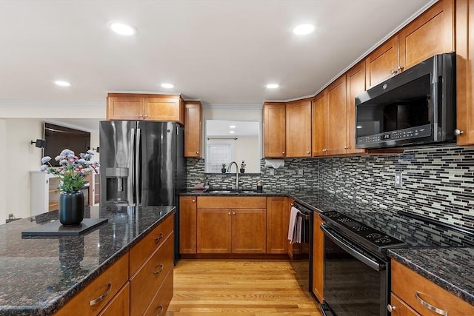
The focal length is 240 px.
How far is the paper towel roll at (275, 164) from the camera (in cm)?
385.2
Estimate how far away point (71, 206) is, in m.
1.476
